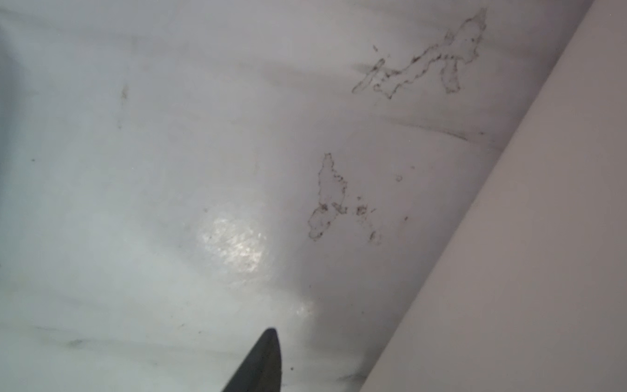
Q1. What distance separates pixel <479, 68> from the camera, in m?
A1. About 0.092 metres

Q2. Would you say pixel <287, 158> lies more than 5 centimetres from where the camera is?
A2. Yep

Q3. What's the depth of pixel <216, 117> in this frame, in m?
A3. About 0.102 metres

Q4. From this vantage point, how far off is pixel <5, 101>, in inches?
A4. About 4.1 inches

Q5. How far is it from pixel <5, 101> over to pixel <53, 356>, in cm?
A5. About 8.2 centimetres

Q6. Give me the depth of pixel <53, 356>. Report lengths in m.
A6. About 0.127 metres

